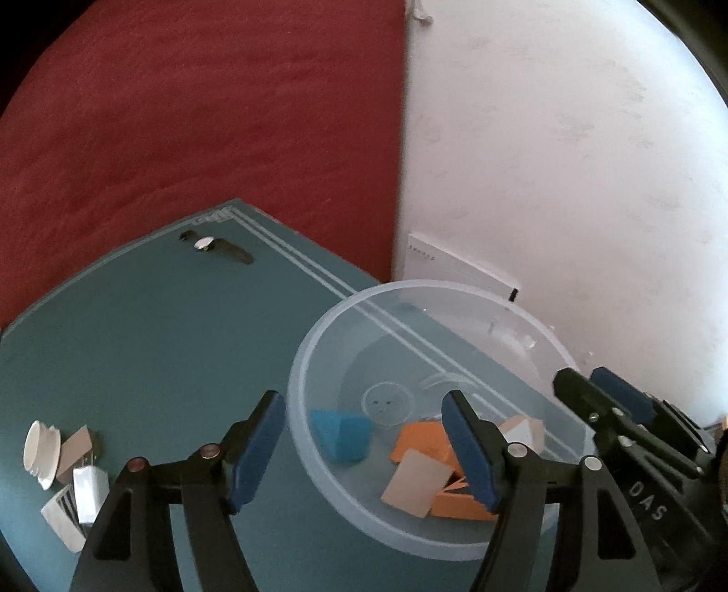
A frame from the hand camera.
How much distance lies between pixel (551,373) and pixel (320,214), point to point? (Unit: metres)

~0.632 metres

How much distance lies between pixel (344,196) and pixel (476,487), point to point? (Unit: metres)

~0.740 metres

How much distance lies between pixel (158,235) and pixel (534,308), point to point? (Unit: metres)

~0.889 metres

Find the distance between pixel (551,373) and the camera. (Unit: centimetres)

~20.4 centimetres

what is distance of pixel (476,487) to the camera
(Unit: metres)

~0.070 metres

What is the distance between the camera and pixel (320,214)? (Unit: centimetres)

~67.7 centimetres

